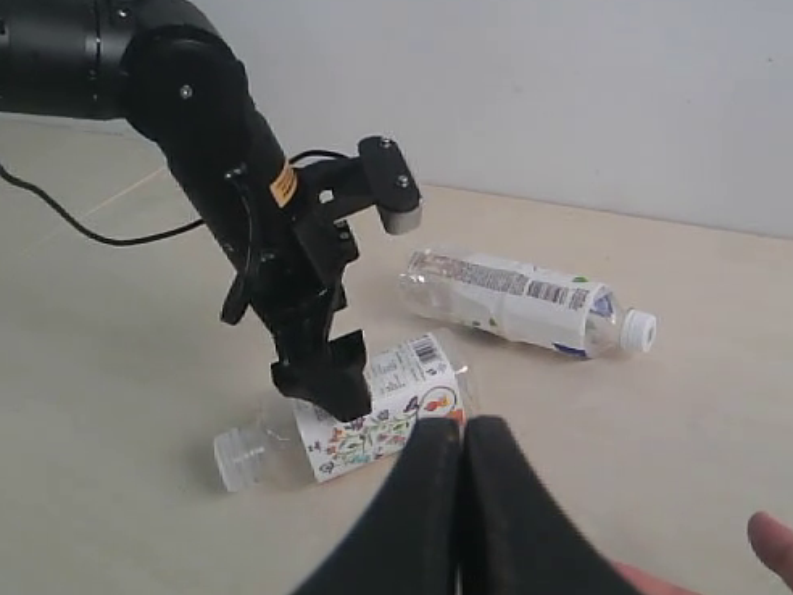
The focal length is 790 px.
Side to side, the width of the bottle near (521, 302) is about 0.058 metres.
